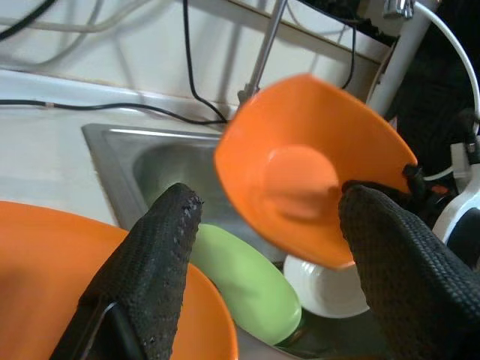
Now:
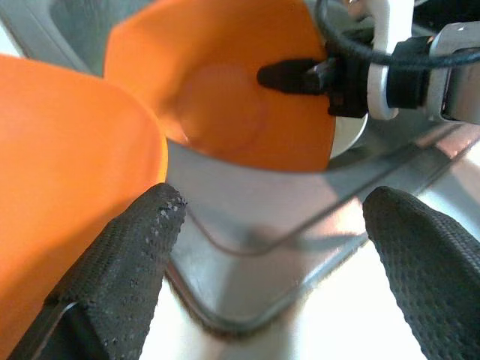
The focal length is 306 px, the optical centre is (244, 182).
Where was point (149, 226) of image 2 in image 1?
on the gripper
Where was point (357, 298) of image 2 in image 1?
out of view
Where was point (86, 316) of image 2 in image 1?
on the gripper
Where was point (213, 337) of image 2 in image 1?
out of view
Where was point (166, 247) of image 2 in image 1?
on the gripper
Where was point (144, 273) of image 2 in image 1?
on the gripper
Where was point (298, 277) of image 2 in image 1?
out of view
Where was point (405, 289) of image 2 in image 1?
on the gripper
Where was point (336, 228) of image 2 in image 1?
out of view
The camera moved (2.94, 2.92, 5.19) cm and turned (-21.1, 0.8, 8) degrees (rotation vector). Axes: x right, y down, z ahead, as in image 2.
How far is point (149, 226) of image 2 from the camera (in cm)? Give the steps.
Match in image 1: it moves with the camera, so can't triangulate
Estimated depth ≈ 7.6 cm
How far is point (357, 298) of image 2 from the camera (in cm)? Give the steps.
Match in image 1: out of view, so can't triangulate
Estimated depth ≈ 12.8 cm
